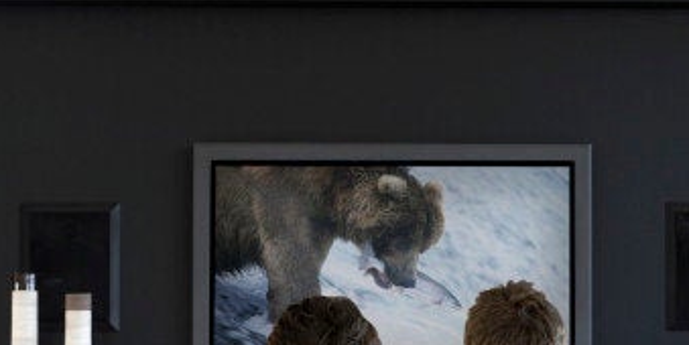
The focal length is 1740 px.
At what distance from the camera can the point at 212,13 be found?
543 cm

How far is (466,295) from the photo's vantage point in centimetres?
526

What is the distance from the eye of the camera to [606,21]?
538cm

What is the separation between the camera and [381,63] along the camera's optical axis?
17.7 ft

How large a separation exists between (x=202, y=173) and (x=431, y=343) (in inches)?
34.3

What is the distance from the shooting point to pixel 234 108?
5398mm

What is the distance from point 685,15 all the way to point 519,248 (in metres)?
0.90

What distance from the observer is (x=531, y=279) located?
208 inches

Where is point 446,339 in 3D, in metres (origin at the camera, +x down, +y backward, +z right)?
(0.51, -5.25, 0.31)

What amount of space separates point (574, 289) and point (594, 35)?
794mm

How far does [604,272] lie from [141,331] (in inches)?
56.6

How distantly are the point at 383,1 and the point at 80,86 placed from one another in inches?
38.6

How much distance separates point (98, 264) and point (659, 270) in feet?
5.66

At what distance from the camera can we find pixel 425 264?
5.27 m

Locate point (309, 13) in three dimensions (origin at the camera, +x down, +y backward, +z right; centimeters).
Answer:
(-49, -541, -11)

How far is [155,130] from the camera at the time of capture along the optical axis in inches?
213

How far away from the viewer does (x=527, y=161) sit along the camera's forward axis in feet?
17.3

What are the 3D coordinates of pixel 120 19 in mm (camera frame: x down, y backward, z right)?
(-476, -5438, -694)
